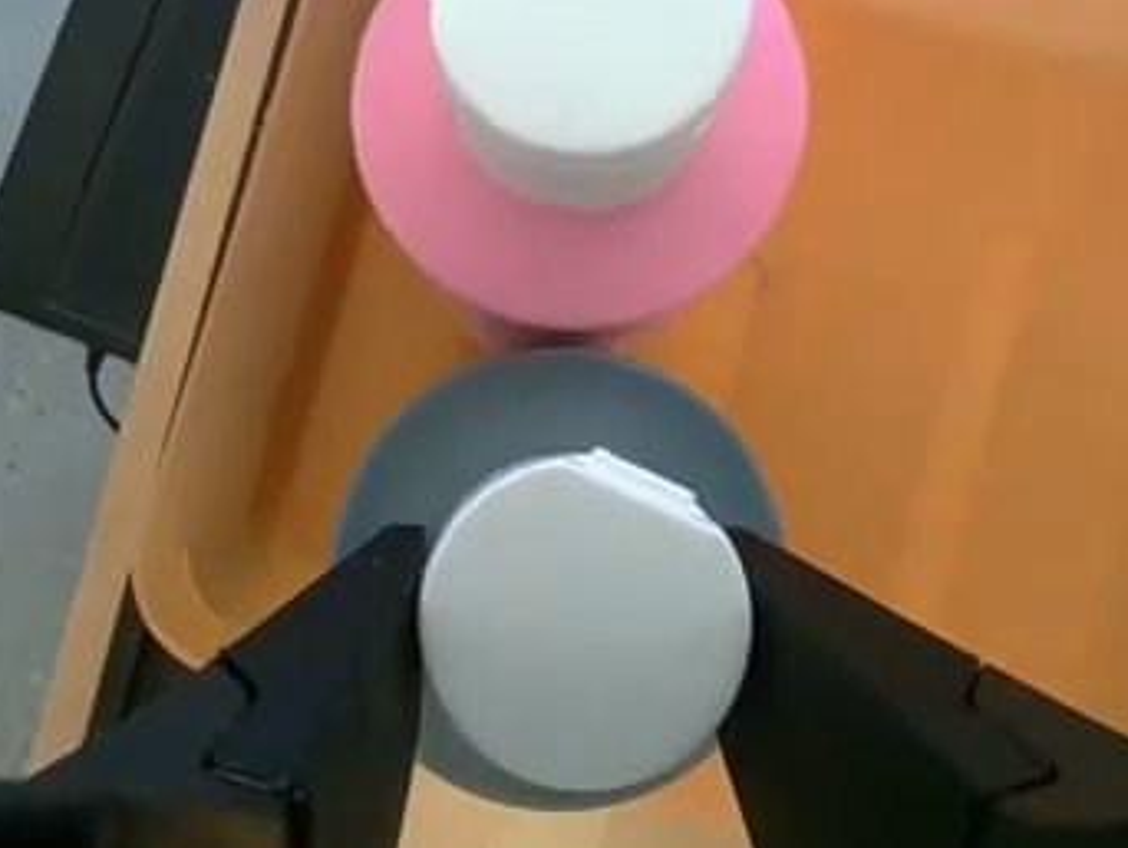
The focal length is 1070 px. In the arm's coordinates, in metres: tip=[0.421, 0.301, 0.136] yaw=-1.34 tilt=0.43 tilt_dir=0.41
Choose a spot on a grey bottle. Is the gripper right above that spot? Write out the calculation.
Grey bottle: pixel (559, 496)
Spot straight below the gripper: (560, 573)
Gap right in the picture ≈ 0.000 m
Gap up in the picture ≈ 0.008 m
Picture right, in the arm's axes = (cos(yaw), sin(yaw)) = (cos(-1.34), sin(-1.34)) = (0.229, -0.973)
Picture up, in the arm's axes = (-sin(yaw), cos(yaw)) = (0.973, 0.229)
Move = gap right × picture right + gap up × picture up = 0.000 × (0.229, -0.973) + 0.008 × (0.973, 0.229) = (0.008, 0.002) m
Goal = tip + move = (0.421, 0.301) + (0.008, 0.002) = (0.429, 0.303) m
Distance to move = √(0.008² + 0.002²) = 0.008 m
Lined up (within 0.02 m)? 0.008 < 0.02, so yes
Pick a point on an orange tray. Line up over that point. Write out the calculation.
Orange tray: pixel (1113, 278)
Spot straight below the gripper: (560, 573)
Gap right in the picture ≈ 0.124 m
Gap up in the picture ≈ 0.053 m
Picture right, in the arm's axes = (cos(yaw), sin(yaw)) = (cos(-1.34), sin(-1.34)) = (0.229, -0.973)
Picture up, in the arm's axes = (-sin(yaw), cos(yaw)) = (0.973, 0.229)
Move = gap right × picture right + gap up × picture up = 0.124 × (0.229, -0.973) + 0.053 × (0.973, 0.229) = (0.080, -0.109) m
Goal = tip + move = (0.421, 0.301) + (0.080, -0.109) = (0.501, 0.192) m
Distance to move = √(0.080² + (-0.109)²) = 0.135 m
Lined up to begin with (within 0.02 m)? 0.135 ≥ 0.02, so no
